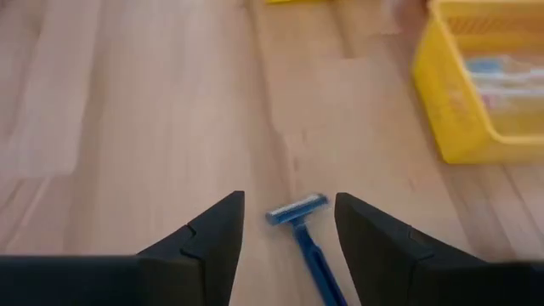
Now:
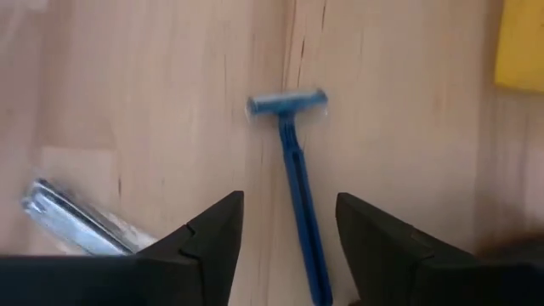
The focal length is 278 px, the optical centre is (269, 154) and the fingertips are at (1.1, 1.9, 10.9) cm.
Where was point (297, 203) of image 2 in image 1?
[325, 291]
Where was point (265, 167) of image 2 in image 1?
[289, 271]
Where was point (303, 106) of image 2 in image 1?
[311, 210]
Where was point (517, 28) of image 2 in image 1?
[443, 122]
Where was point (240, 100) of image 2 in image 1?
[256, 216]
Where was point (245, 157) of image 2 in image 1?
[270, 267]
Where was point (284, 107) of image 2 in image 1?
[297, 214]
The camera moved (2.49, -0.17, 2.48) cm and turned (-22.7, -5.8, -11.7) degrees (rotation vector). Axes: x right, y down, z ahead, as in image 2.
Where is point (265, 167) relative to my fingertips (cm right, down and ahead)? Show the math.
In image 1: (289, 271)
Lens distortion: small
Without the rotation = (289, 271) rotated by (22.7, 5.8, 11.7) degrees = (303, 160)
Disparity in x = 303 - 265 = 38 px
Pixels from centre = 303 - 269 = 34 px
Depth = (focal length * move right - pixels from centre * move ahead) / disparity = (278 * 2.49 - 34 * 2.48) / 38 = (692.22 - 84.32) / 38 = 607.9 / 38 = 16.0 cm
Right of the camera = (x - centre x) * depth / focal length = (265 - 269) * 16.0 / 278 = -0.2 cm
Down from the camera = (y - centre y) * depth / focal length = (167 - 154) * 16.0 / 278 = 0.7 cm
Offset = (right, down, depth) - fingertips = (-0.2, 0.7, 16.0) - (1.1, 1.9, 10.9) = (-1.3, -1.2, 5.1) cm
Between the fingers? no
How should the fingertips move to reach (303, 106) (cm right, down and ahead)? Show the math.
In image 1: (311, 210)
Lens distortion: small
Without the rotation = (311, 210) rotated by (22.7, 5.8, 11.7) degrees = (339, 110)
Disparity in x = 339 - 303 = 36 px
Pixels from centre = 339 - 269 = 70 px
Depth = (focal length * move right - pixels from centre * move ahead) / disparity = (278 * 2.49 - 70 * 2.48) / 36 = (692.22 - 173.6) / 36 = 518.62 / 36 = 14.4 cm
Right of the camera = (x - centre x) * depth / focal length = (303 - 269) * 14.4 / 278 = 1.8 cm
Down from the camera = (y - centre y) * depth / focal length = (106 - 154) * 14.4 / 278 = -2.5 cm
Offset = (right, down, depth) - fingertips = (1.8, -2.5, 14.4) - (1.1, 1.9, 10.9) = (0.7, -4.4, 3.5) cm
Between the fingers? no
